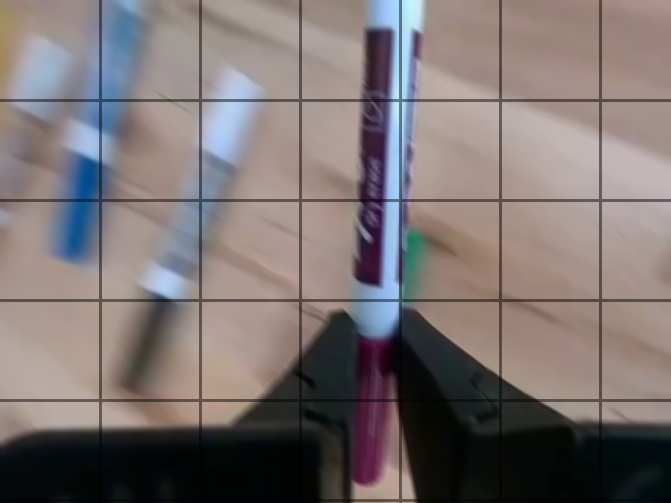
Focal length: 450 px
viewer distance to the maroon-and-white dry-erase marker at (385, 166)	7.9 cm.
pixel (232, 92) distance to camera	17.3 cm.
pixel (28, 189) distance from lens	21.0 cm.
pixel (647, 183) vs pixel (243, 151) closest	Pixel (647, 183).
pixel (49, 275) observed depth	21.2 cm.
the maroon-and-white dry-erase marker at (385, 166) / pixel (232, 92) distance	11.5 cm.
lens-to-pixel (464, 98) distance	14.9 cm.
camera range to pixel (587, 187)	14.1 cm.
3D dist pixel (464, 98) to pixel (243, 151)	8.3 cm.
